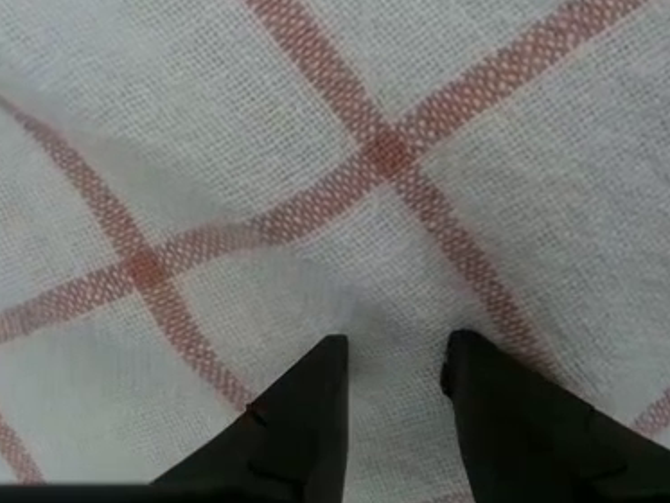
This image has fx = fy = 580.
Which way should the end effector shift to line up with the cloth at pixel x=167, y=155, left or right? left
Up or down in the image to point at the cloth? up
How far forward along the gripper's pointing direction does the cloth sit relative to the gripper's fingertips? 0.9cm
